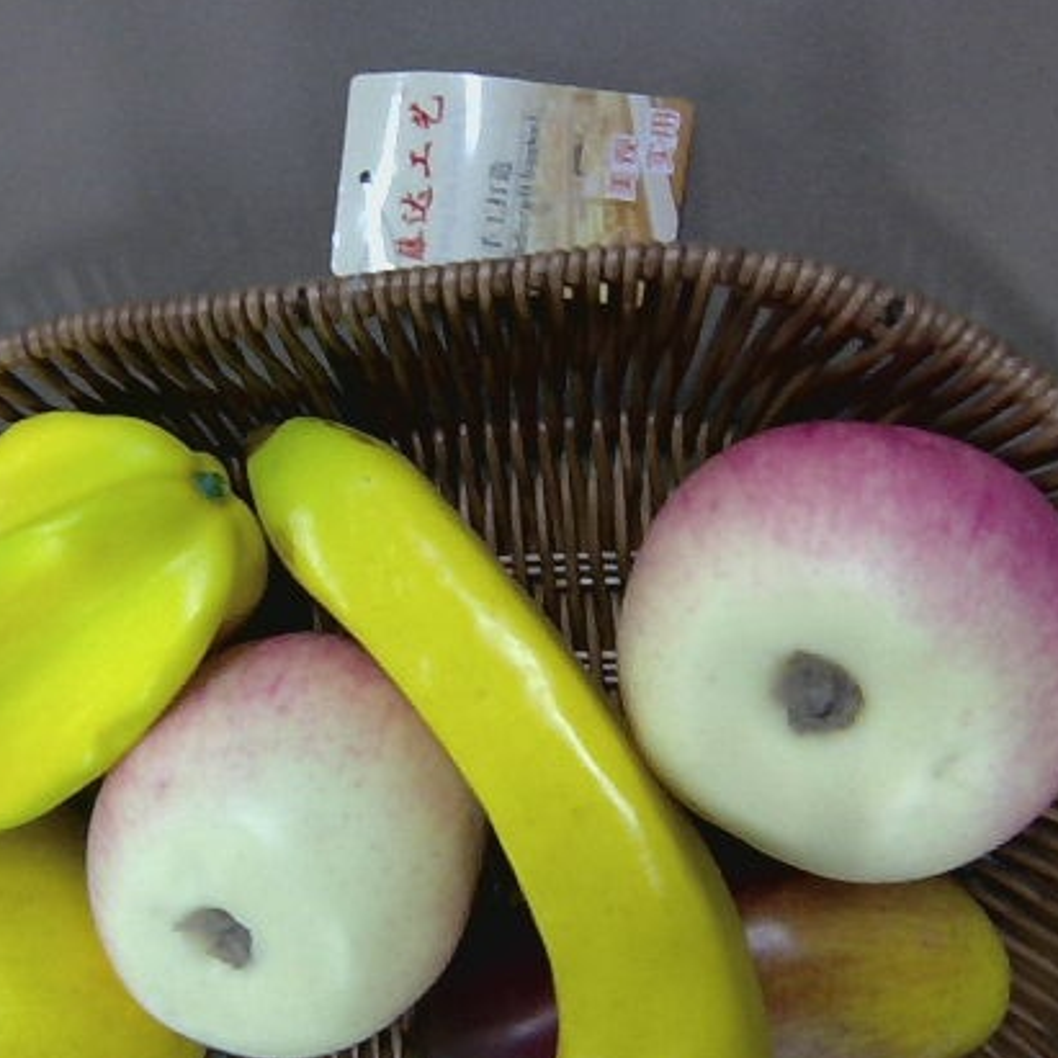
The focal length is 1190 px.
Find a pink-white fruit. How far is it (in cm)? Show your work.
Location: (868, 626)
Opposite edges: (792, 864), (934, 437)
Size in pixels = √((934 − 792)² + (864 − 437)²) = 450 px
Actual size ≈ 7.5 cm
Depth = focal length × actual size / size in pixels = 1190 × 7.5 / 450 = 19.8 cm
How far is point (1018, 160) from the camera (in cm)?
23.5
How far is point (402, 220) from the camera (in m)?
0.25
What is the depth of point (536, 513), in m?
0.26
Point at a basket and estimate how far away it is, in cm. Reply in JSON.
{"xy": [559, 387], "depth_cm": 24.5}
